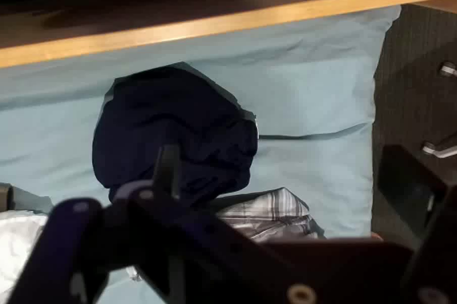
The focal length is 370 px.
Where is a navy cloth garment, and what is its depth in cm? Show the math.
Location: (166, 109)
Endpoints: (95, 129), (256, 142)
Apparent size = √((256 − 95)² + (142 − 129)²) = 162 px
True size ≈ 24.8 cm
Distance from the camera = focal length × true size / apparent size = 370 × 24.8 / 162 = 56.6 cm
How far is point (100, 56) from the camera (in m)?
0.54
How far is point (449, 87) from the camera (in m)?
1.29
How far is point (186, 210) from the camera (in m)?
0.10
